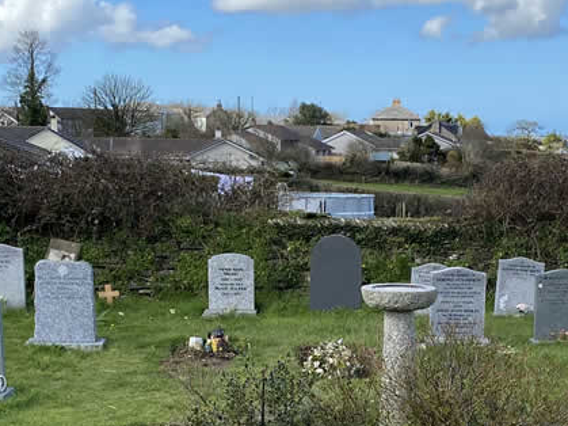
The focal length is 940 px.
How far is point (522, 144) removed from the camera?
1498 inches

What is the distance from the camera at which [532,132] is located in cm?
4789

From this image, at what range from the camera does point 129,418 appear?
8125 mm

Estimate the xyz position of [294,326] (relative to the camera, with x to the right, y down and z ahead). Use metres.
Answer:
(0.16, 1.51, 12.58)

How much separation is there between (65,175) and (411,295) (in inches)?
412

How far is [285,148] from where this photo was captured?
59.2 meters

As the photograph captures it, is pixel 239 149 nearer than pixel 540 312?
No

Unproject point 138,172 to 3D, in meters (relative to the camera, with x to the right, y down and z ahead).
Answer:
(-2.29, -0.64, 15.37)

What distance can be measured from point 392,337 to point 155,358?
17.5 ft

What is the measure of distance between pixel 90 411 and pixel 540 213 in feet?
30.0

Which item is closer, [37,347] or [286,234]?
[37,347]

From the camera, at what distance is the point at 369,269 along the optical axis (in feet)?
49.3

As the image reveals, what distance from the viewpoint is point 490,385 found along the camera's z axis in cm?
541

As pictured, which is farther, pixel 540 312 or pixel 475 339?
pixel 540 312

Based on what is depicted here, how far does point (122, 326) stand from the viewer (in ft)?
42.0

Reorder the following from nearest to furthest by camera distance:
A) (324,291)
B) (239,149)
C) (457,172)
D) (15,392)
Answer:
(15,392), (324,291), (457,172), (239,149)

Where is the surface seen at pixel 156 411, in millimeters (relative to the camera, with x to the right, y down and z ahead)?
(-1098, 1736, 8353)

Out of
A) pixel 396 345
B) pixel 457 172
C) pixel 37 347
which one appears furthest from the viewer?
pixel 457 172

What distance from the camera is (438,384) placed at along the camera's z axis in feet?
18.0

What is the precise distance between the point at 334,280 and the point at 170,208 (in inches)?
126

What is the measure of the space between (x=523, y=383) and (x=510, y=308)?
798cm

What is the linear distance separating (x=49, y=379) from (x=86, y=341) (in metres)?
1.52

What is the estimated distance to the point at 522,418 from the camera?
536 cm
